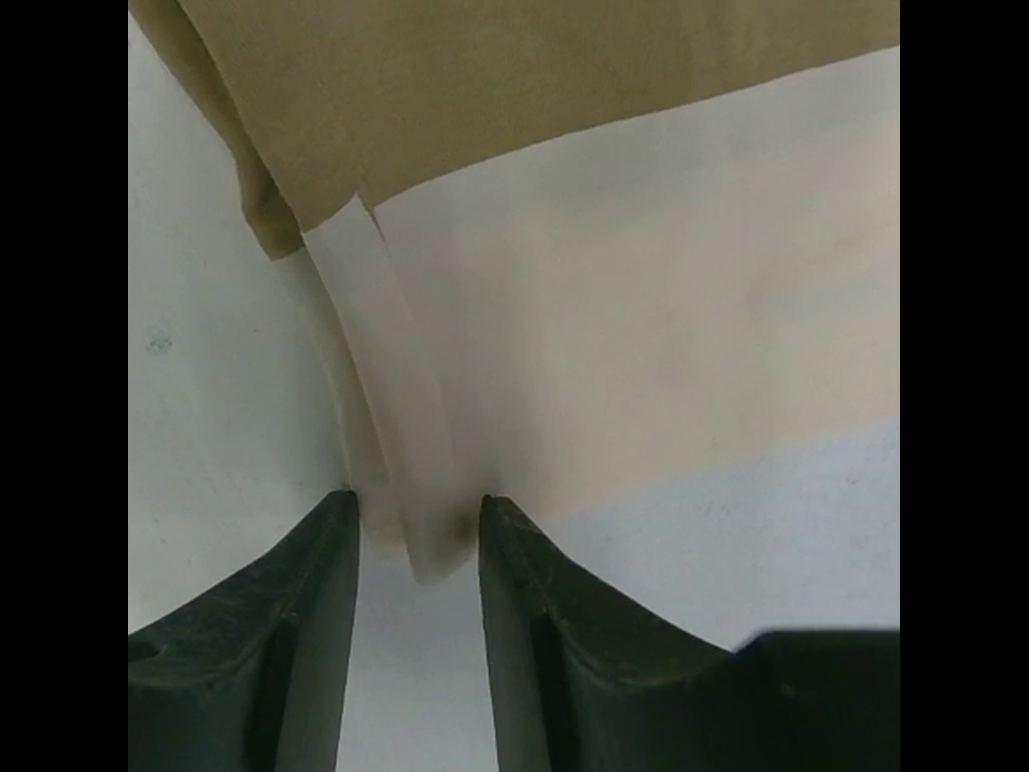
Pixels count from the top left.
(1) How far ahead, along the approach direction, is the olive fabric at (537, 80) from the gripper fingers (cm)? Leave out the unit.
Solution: 2.6
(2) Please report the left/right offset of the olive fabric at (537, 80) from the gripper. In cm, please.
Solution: right 1.8
